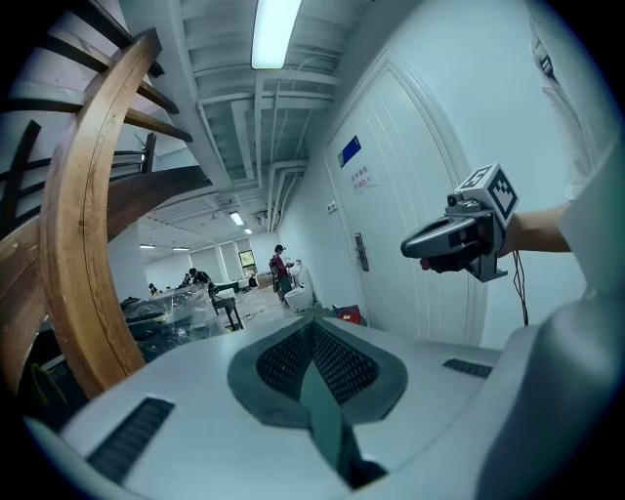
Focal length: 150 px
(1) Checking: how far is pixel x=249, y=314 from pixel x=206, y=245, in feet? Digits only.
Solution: 10.0
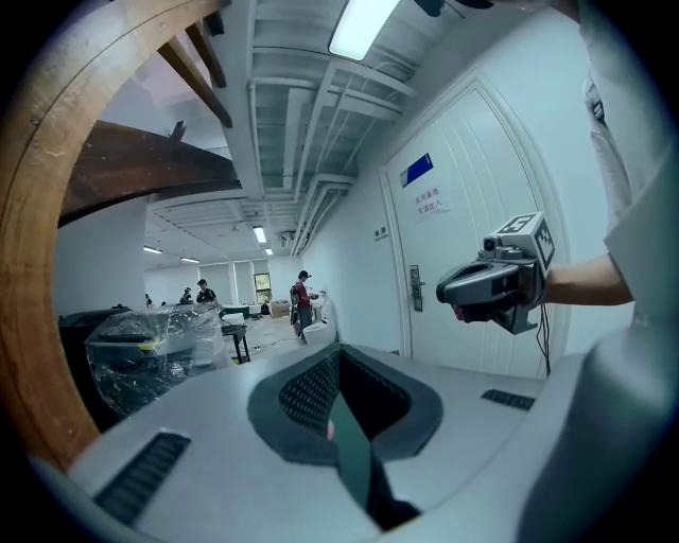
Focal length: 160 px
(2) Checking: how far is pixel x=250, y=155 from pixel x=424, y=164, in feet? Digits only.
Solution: 4.9
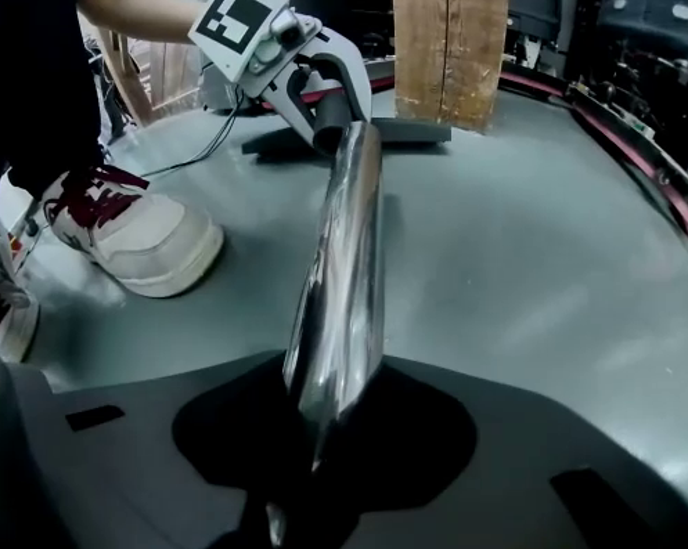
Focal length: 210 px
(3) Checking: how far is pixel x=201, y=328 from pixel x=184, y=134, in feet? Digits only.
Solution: 2.0
